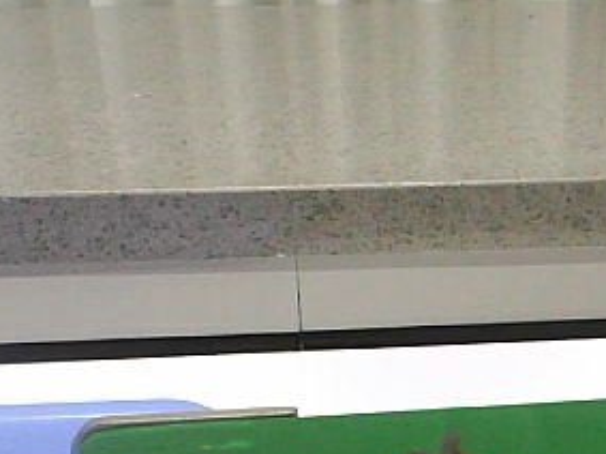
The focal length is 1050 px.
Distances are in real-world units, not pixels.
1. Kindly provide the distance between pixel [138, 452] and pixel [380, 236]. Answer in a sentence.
Between pixel [138, 452] and pixel [380, 236], the distance is 225 millimetres.
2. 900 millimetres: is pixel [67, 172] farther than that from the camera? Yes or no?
No.
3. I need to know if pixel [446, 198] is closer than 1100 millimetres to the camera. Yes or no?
Yes.
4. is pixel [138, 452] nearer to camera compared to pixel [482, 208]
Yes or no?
Yes.
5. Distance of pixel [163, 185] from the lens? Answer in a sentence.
Pixel [163, 185] has a depth from the camera of 568 millimetres.
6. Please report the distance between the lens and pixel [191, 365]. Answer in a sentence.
From the viewpoint of this photo, pixel [191, 365] is 579 millimetres away.
